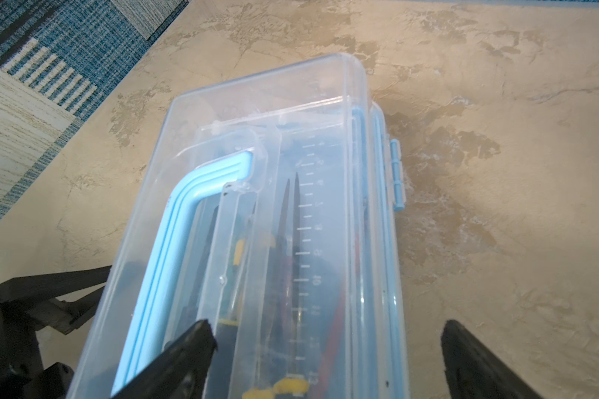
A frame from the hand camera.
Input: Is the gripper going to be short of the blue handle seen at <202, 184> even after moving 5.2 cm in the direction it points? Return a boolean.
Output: True
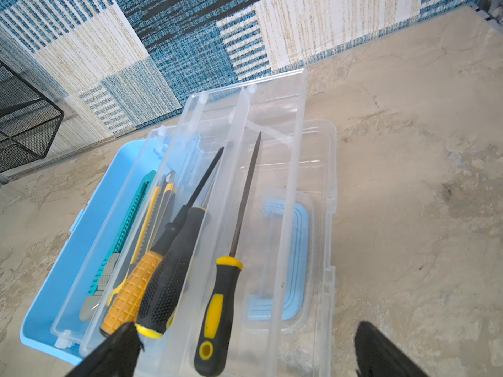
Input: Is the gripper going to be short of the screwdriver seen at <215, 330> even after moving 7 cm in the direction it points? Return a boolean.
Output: False
